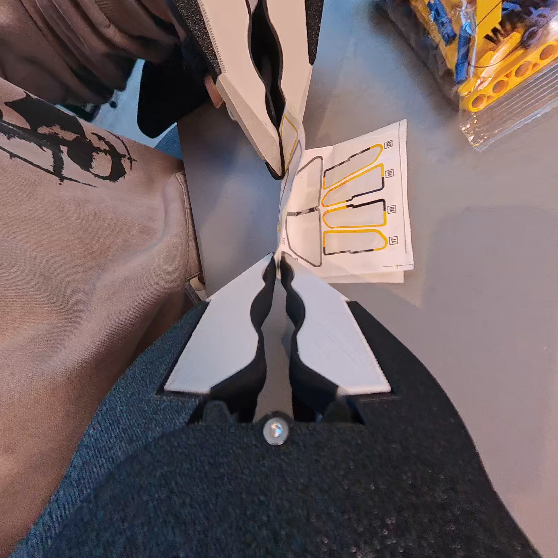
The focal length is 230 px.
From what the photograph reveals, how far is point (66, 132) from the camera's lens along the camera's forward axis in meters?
0.225

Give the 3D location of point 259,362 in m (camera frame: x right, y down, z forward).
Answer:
(-0.006, 0.026, 0.072)

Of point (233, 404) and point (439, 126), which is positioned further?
point (439, 126)

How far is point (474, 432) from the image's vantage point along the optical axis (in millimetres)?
105

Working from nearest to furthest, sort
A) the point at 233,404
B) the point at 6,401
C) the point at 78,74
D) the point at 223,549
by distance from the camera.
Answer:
1. the point at 223,549
2. the point at 233,404
3. the point at 6,401
4. the point at 78,74

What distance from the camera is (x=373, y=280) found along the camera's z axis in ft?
0.451

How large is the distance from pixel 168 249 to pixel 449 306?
8.12 inches

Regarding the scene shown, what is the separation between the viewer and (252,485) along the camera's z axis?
4.4 centimetres

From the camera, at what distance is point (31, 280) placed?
15.2 centimetres

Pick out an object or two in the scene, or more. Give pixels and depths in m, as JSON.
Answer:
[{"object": "sheet", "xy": [356, 211], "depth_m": 0.149}, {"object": "table", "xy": [452, 302], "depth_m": 0.116}]

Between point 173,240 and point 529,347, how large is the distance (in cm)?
23.9

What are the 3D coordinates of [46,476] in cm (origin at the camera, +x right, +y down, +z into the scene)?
(-14.4, 12.3, 14.5)

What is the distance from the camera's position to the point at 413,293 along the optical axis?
0.125 metres

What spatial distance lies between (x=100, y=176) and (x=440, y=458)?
0.303 m

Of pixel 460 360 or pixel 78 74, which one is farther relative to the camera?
pixel 78 74

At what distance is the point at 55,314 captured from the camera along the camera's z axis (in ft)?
0.505

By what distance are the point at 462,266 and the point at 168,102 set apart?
33.6 cm

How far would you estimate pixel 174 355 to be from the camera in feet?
0.239
